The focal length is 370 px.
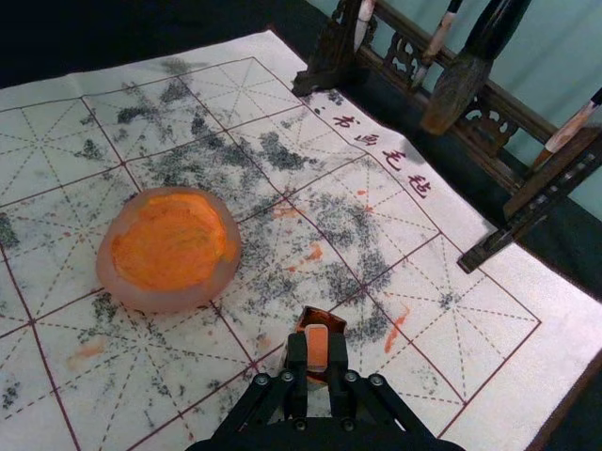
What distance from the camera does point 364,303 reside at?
269mm

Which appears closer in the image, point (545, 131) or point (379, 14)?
point (545, 131)

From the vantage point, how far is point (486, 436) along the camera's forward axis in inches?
8.94

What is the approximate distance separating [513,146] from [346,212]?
222mm

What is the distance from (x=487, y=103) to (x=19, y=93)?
1.332ft

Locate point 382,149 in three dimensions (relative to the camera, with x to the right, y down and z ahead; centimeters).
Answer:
(8.1, -7.4, 35.9)

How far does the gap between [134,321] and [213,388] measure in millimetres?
67

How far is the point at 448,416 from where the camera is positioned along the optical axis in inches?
9.08

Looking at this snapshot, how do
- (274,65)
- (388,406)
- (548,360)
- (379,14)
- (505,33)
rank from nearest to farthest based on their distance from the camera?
1. (388,406)
2. (505,33)
3. (548,360)
4. (379,14)
5. (274,65)

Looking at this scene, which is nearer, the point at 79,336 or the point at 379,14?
the point at 79,336

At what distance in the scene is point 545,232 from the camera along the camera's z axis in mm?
339

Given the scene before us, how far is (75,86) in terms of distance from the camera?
13.95 inches

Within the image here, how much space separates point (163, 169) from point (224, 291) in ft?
0.41

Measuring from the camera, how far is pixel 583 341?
273 millimetres

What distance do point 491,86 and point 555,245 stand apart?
16.0cm

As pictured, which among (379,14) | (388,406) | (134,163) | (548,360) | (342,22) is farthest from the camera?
(342,22)

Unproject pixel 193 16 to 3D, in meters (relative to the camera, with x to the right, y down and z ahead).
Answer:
(-0.134, -0.267, 0.467)

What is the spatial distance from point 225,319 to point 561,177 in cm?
24.6

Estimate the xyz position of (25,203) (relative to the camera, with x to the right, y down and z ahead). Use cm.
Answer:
(-20.3, -1.7, 27.3)

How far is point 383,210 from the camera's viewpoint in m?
0.32

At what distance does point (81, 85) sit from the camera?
0.36 m

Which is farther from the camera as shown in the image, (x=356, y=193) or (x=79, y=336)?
(x=356, y=193)

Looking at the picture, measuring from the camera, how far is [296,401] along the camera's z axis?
0.433ft
